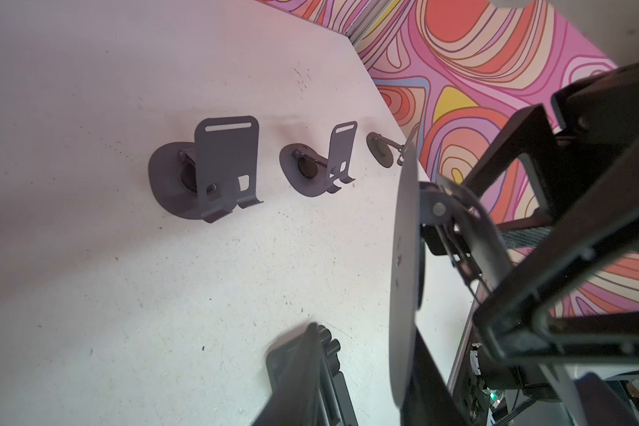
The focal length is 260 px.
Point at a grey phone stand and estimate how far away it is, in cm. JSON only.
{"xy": [201, 194], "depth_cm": 21.7}
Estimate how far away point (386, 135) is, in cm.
62.8
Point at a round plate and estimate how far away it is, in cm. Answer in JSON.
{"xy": [380, 151], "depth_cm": 56.0}
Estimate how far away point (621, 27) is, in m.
0.094
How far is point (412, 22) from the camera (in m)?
0.693
